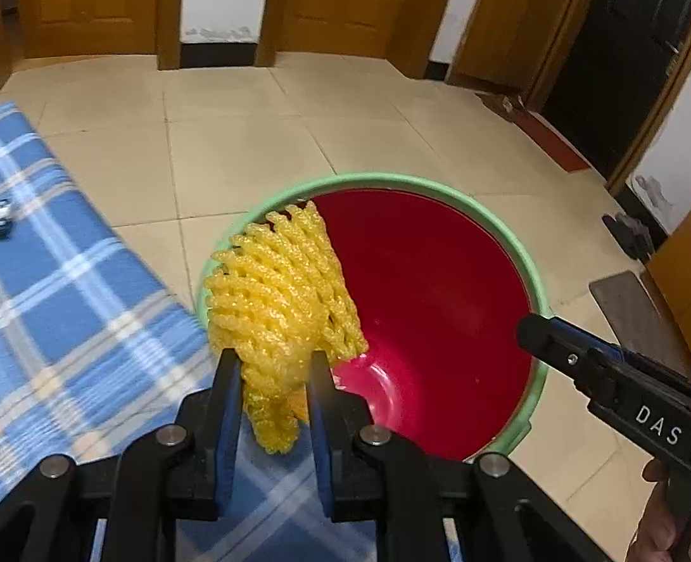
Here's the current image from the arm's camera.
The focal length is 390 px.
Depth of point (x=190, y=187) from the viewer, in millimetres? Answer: Point (x=190, y=187) has a depth from the camera of 1005 millimetres.
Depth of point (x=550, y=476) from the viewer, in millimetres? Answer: Point (x=550, y=476) has a depth from the camera of 763 millimetres.
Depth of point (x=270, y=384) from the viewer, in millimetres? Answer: Point (x=270, y=384) has a depth from the camera of 108 millimetres.
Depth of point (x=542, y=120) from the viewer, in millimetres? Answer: Point (x=542, y=120) has a depth from the camera of 2288 millimetres.
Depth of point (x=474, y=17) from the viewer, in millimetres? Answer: Point (x=474, y=17) has a depth from the camera of 1751 millimetres.
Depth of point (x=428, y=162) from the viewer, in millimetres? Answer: Point (x=428, y=162) has a depth from the camera of 1427 millimetres.
